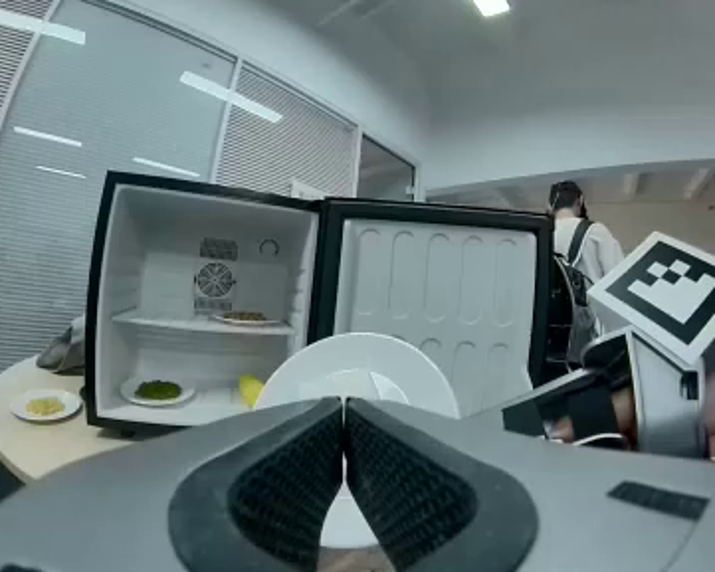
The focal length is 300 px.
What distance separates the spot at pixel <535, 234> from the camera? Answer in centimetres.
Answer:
About 48.0 cm.
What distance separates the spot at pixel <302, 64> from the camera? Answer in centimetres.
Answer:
About 186.5 cm.
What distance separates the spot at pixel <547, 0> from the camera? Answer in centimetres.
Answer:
About 171.8 cm.
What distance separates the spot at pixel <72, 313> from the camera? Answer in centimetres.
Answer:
About 110.7 cm.
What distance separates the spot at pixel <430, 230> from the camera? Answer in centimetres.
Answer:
About 50.7 cm.
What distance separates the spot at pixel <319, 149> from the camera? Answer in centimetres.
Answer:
About 208.5 cm.
